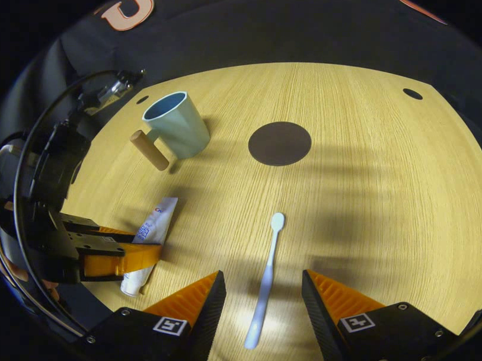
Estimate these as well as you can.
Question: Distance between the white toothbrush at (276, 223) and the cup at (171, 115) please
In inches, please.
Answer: Roughly 7.6 inches.

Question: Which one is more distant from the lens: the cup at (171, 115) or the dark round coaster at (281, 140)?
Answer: The dark round coaster.

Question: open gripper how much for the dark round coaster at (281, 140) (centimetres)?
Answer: 8.6 centimetres wide.

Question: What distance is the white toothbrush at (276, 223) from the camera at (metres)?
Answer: Roughly 0.191 metres from the viewpoint.

